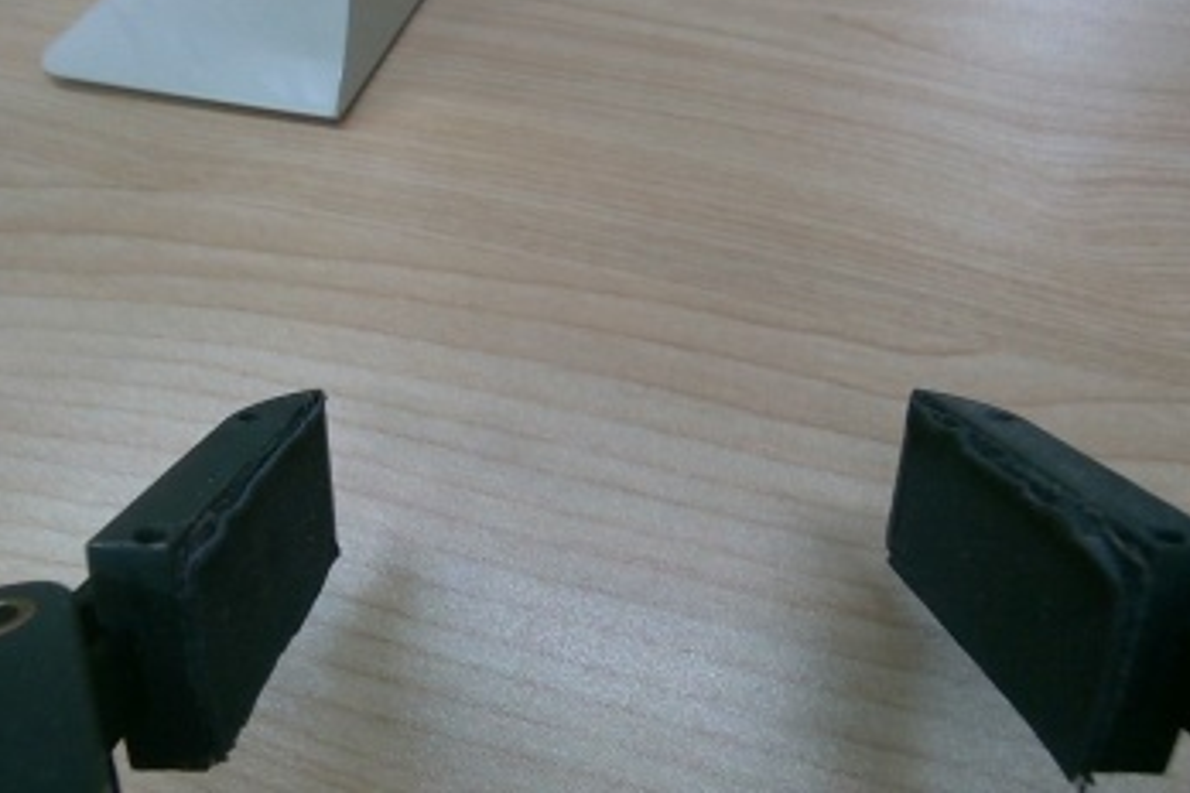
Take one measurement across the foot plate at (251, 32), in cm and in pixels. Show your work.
Real size ≈ 8.5 cm
Opposite edges: (49, 47), (388, 47)
Size in pixels = 388 - 49 = 339 px
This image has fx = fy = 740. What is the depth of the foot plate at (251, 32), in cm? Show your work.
Depth = focal length · real size / size in pixels = 740 · 8.5 / 339 = 18.6 cm
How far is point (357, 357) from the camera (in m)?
0.13
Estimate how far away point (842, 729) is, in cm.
9.9
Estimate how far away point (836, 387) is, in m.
0.12
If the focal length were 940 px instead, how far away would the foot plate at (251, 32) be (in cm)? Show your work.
Depth = focal length · real size / size in pixels = 940 · 8.5 / 339 = 23.6 cm
